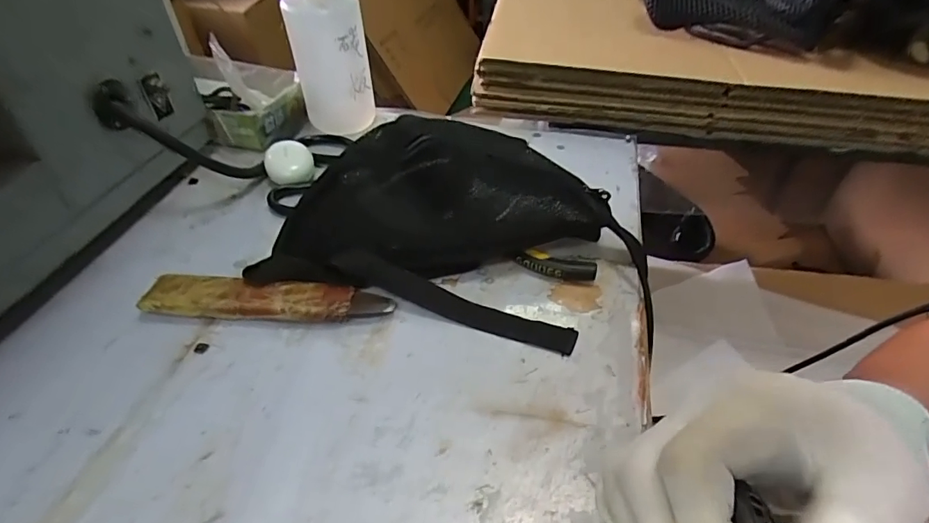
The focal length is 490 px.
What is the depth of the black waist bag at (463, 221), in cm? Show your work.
Endpoints: (262, 259), (652, 351)
Real size ≈ 33.0 cm
Size in the image = sqrt((652 - 262)^2 + (351 - 259)^2) = 401 px
Distance from the camera = focal length * real size / size in the image = 490 * 33.0 / 401 = 40.3 cm
